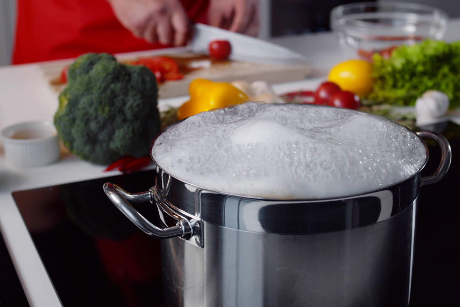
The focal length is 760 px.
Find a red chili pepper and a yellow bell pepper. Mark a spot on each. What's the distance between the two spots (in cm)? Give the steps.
Red chili pepper: pixel (135, 165), depth ≈ 98.1 cm
Yellow bell pepper: pixel (209, 97), depth ≈ 101.3 cm
Difference in the image plane ≈ 13.0 cm
Depth difference = 101.3 − 98.1 = 3.2 cm
Distance = √(difference in the image plane² + depth difference²) = √(13.0² + 3.2²) = 13.4 cm
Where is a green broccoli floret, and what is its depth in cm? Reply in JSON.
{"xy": [107, 109], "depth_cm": 95.0}
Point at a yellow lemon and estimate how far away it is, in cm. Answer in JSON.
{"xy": [353, 76], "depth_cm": 119.6}
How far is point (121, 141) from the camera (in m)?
0.96
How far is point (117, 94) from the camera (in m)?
0.96
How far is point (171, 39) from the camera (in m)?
1.38
